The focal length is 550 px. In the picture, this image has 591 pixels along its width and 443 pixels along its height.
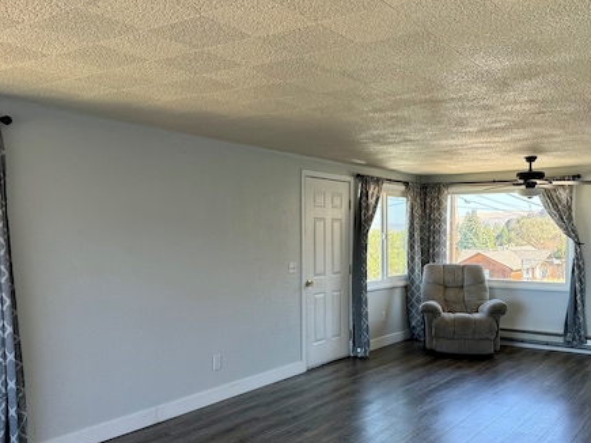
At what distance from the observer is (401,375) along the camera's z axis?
568cm

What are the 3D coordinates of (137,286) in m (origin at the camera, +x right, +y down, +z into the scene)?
(-1.21, 0.50, 4.27)

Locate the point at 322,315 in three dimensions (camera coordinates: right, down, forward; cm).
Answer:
(31, 108, 624)

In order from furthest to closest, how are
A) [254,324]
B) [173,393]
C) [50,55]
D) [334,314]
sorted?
1. [334,314]
2. [254,324]
3. [173,393]
4. [50,55]

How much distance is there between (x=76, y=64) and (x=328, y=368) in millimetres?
4266

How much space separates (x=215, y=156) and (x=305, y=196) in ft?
4.42

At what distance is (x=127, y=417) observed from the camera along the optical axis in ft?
13.6

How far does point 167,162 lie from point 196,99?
119 centimetres

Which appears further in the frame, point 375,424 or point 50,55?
point 375,424

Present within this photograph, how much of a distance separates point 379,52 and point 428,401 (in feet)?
11.2

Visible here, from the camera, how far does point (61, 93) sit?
10.9 ft

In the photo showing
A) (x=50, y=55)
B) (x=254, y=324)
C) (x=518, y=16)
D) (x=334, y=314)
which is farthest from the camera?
(x=334, y=314)

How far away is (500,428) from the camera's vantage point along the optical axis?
410 centimetres

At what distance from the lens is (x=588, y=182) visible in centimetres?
604

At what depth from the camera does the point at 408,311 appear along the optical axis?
760 centimetres

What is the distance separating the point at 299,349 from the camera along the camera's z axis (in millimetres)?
5850

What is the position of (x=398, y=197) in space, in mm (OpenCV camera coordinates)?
(1416, -321, 7542)

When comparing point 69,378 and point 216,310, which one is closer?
point 69,378

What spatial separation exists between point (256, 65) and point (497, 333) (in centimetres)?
515

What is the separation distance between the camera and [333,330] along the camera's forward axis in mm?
6380

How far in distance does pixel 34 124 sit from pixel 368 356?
446cm

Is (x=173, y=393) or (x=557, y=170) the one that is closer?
(x=173, y=393)

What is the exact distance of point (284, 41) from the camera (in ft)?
7.77
